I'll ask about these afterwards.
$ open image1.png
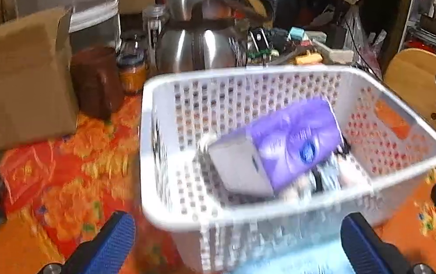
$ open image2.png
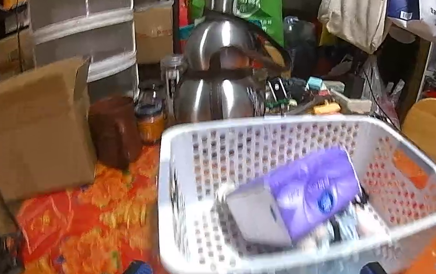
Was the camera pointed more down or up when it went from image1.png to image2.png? up
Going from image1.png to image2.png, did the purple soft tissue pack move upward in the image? no
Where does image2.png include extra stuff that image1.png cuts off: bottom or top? top
